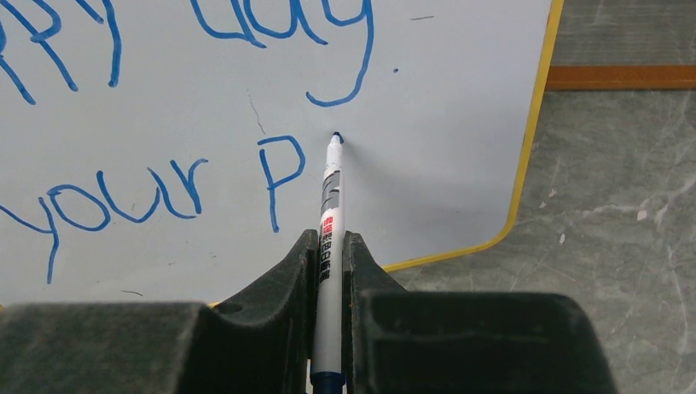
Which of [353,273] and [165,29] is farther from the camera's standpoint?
[165,29]

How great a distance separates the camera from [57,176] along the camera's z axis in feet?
0.616

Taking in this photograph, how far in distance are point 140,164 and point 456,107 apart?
0.171m

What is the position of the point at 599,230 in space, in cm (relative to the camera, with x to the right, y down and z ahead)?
(21.2, 2.8, 30.9)

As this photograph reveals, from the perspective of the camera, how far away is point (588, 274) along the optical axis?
30.0cm

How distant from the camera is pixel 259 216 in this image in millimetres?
225

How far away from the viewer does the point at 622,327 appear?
0.953 feet

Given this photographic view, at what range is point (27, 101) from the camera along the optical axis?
0.164 meters

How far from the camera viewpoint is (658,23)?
1.174 feet

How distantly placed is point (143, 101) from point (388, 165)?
131 millimetres

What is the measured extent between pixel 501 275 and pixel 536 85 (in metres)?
0.160

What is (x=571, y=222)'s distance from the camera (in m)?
0.311

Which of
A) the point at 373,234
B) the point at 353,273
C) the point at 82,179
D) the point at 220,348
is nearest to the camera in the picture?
the point at 220,348

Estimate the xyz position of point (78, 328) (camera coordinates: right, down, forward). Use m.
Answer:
(-0.025, 0.012, 0.034)

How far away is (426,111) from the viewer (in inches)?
7.88

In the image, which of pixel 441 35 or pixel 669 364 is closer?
pixel 441 35

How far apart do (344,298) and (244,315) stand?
0.048 meters

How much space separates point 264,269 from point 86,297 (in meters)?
0.116

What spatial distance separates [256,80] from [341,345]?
0.420 feet

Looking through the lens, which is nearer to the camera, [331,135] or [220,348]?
[220,348]

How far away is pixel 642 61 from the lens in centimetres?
34.7

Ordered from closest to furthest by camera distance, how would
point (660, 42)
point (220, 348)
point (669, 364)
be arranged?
point (220, 348) < point (669, 364) < point (660, 42)

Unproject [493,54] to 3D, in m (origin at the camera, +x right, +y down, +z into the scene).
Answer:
(0.074, -0.072, 0.186)
